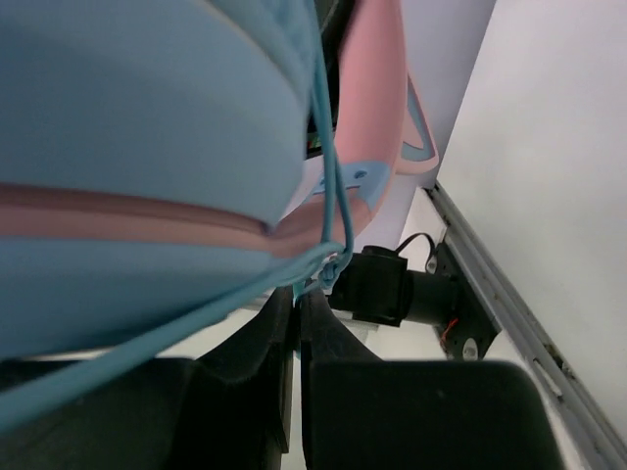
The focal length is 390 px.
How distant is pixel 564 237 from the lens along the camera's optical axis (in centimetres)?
30.5

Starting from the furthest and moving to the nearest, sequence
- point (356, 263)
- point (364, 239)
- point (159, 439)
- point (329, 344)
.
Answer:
point (364, 239) → point (356, 263) → point (329, 344) → point (159, 439)

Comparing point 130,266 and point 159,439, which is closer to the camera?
point 159,439

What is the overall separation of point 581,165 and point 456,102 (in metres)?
0.364

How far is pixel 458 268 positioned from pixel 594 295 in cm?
20.9

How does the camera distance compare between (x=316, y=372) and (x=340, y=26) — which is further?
(x=340, y=26)

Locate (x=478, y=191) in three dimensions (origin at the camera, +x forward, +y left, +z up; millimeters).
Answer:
(472, -199, 57)

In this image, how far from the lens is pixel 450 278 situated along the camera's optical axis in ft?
1.542

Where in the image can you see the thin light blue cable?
(328, 230)

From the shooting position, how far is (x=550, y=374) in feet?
0.958

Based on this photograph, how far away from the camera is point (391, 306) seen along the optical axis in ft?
1.385

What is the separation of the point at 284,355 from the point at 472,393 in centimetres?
5.4

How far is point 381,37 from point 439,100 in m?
0.538

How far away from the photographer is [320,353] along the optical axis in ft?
0.260

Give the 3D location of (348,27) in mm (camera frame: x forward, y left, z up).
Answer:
(147, -13, 80)

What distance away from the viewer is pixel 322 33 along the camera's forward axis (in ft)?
0.507

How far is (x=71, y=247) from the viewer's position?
0.165 feet

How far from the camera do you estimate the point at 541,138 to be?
0.360 meters
